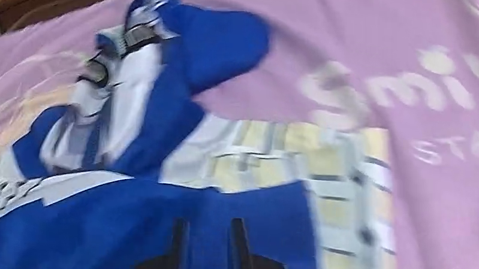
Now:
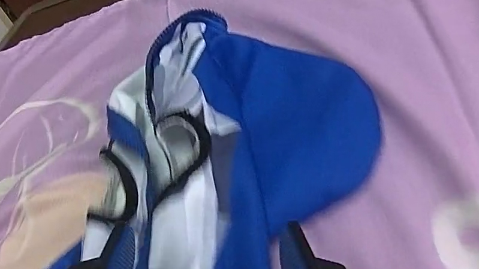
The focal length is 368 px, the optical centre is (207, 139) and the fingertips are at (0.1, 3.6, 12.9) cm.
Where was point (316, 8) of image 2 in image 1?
out of view
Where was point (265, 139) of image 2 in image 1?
[195, 46]
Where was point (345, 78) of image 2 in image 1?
[250, 19]
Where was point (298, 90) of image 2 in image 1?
[219, 27]
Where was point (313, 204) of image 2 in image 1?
[221, 75]
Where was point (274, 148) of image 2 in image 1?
[200, 50]
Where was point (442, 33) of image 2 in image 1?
out of view
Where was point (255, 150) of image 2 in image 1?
[187, 51]
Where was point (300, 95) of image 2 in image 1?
[220, 29]
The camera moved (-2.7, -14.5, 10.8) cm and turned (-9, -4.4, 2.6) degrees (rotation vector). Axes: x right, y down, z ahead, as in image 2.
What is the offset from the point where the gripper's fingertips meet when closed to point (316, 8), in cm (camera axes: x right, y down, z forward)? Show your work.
In image 1: out of view, so can't triangulate
Estimated depth ≈ 30.6 cm
Right of the camera ≈ 9.9 cm
Down from the camera ≈ -11.8 cm
Offset = (right, down, depth) − fingertips = (9.9, -11.8, 30.6) − (0.1, 3.6, 12.9) = (9.8, -15.4, 17.7) cm
Between the fingers? no
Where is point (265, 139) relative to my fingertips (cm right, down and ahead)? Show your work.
In image 1: (195, 46)
Lens distortion: small
Without the rotation = (195, 46) rotated by (9, 4.4, -2.6) degrees = (218, -19)
Shift in y = -19 − 139 = -158 px
Pixels from centre = -19 − 139 = -158 px
Depth = (focal length × move down − pixels from centre × move ahead) / shift = (368 × (-14.5) − (-158) × 10.8) / (-158) = (-5336 − (-1706.4)) / (-158) = -3629.6 / (-158) = 23.0 cm
Right of the camera = (x − centre x) × depth / focal length = (265 − 207) × 23.0 / 368 = 3.6 cm
Down from the camera = (y − centre y) × depth / focal length = (139 − 139) × 23.0 / 368 = 0.0 cm
Offset = (right, down, depth) − fingertips = (3.6, 0.0, 23.0) − (0.1, 3.6, 12.9) = (3.5, -3.6, 10.1) cm
Between the fingers? no
